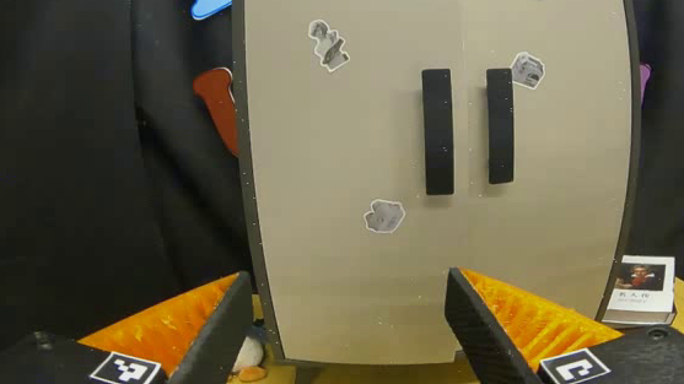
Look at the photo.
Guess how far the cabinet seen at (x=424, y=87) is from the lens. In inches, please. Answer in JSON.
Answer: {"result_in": 15.0}
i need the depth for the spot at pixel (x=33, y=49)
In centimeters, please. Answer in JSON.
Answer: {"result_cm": 59.2}
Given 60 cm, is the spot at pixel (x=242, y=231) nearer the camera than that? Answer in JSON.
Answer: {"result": false}
